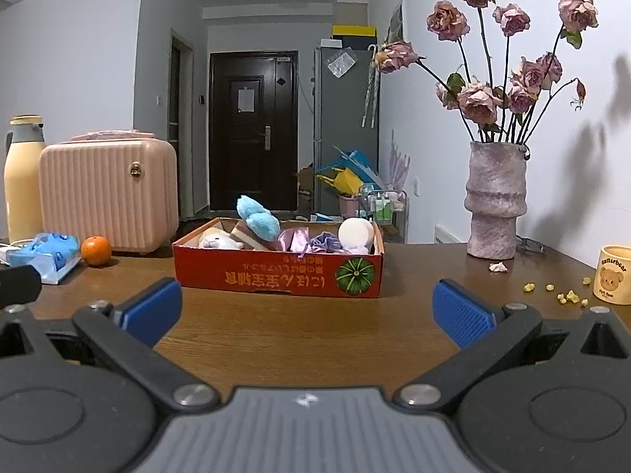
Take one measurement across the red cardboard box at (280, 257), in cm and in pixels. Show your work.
Real size: about 32.6 cm
Edges: (173, 254), (382, 261)
Size in pixels = sqrt((382 - 173)^2 + (261 - 254)^2) = 209 px
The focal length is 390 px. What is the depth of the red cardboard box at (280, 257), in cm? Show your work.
Depth = focal length * real size / size in pixels = 390 * 32.6 / 209 = 60.8 cm
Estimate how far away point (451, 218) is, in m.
1.589
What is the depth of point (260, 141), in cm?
510.3
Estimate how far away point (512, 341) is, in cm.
7.1
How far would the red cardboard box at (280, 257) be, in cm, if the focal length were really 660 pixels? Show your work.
Depth = focal length * real size / size in pixels = 660 * 32.6 / 209 = 102.9 cm
